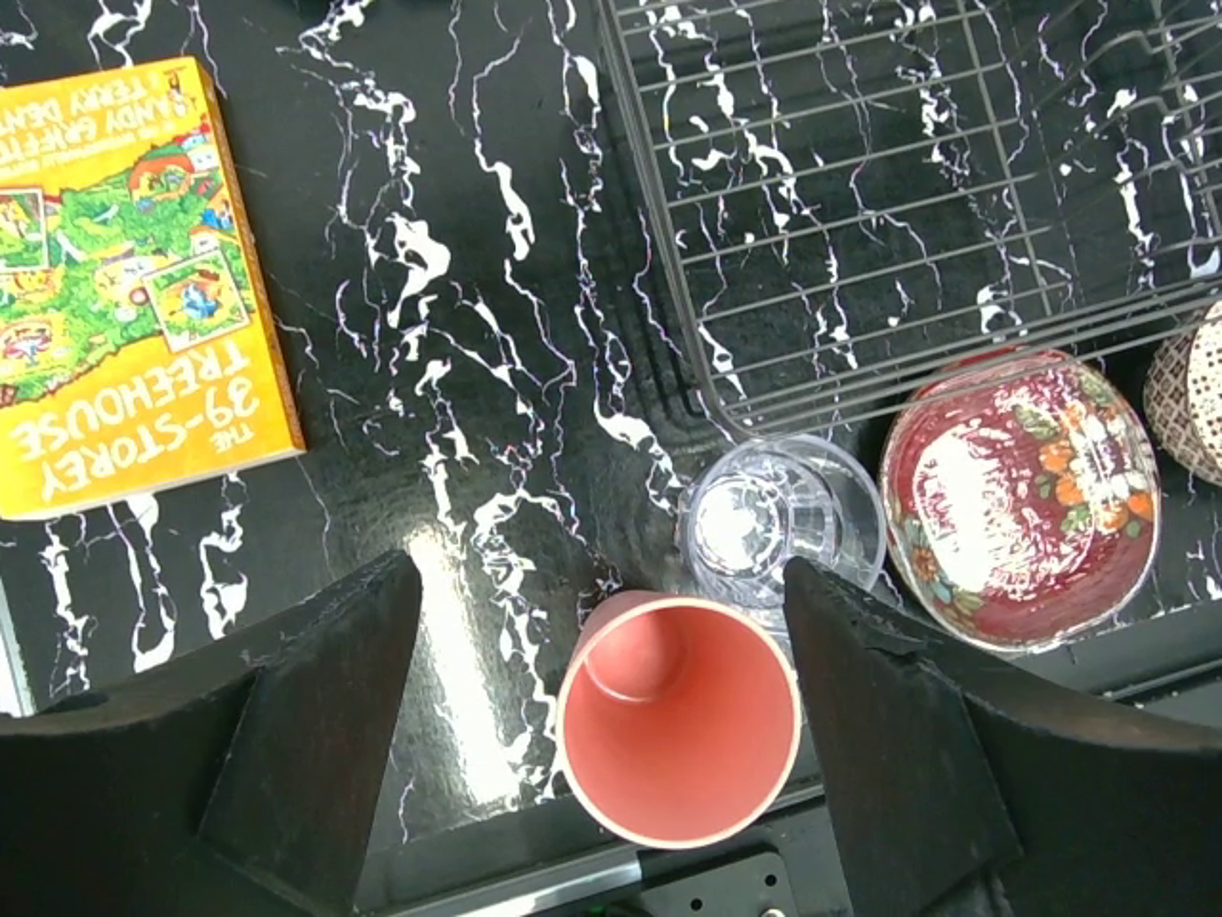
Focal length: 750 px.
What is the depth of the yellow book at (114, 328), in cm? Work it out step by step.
True size ≈ 19.9 cm
Opposite edges: (52, 81), (155, 489)
Size in the image = √((155 - 52)² + (489 - 81)²) = 421 px
Depth = focal length × true size / size in the image = 750 × 19.9 / 421 = 35.5 cm
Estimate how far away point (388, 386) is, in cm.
38.1
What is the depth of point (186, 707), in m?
0.068
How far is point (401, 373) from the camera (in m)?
0.382
